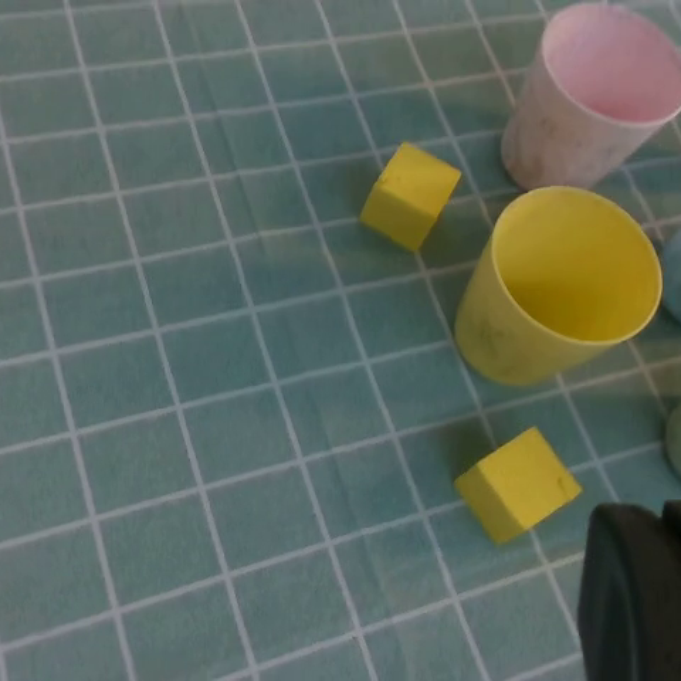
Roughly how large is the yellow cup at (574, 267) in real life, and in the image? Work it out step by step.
True size ≈ 9.6 cm
Endpoints: (522, 383), (606, 199)
Size in pixels = √((606 − 522)² + (383 − 199)²) = 202 px
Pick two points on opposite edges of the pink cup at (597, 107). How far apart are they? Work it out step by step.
True size ≈ 7.0 cm
Endpoints: (527, 79), (654, 130)
Size in pixels = √((654 − 527)² + (130 − 79)²) = 137 px
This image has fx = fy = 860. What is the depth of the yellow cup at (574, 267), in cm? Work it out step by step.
Distance = focal length × true size ÷ size in pixels = 860 × 9.6 ÷ 202 = 40.9 cm
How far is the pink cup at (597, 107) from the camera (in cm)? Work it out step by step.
Distance = focal length × true size ÷ size in pixels = 860 × 7.0 ÷ 137 = 43.9 cm
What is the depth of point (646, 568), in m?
0.095
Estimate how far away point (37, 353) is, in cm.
40.8
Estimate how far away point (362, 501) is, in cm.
40.5
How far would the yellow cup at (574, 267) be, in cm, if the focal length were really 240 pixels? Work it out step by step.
Distance = focal length × true size ÷ size in pixels = 240 × 9.6 ÷ 202 = 11.4 cm
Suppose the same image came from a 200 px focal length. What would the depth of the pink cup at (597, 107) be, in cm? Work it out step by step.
Distance = focal length × true size ÷ size in pixels = 200 × 7.0 ÷ 137 = 10.2 cm
